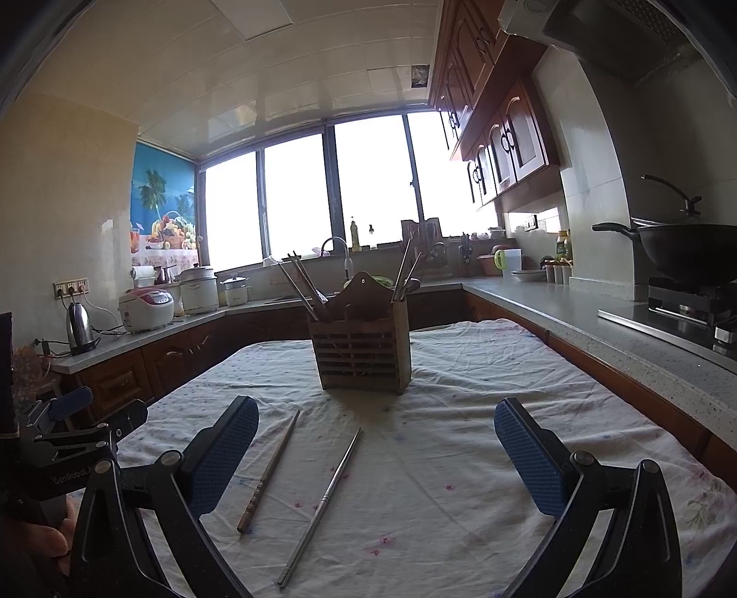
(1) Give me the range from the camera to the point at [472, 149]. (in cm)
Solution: Roughly 148.1 cm from the viewpoint.
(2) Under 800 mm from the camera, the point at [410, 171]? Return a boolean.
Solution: false
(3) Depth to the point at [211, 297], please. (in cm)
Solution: Close to 153.8 cm.
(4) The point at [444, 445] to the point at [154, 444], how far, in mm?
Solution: 365 mm
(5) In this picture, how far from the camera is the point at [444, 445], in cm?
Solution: Roughly 25.5 cm from the viewpoint.
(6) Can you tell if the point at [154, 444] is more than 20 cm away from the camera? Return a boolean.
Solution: true
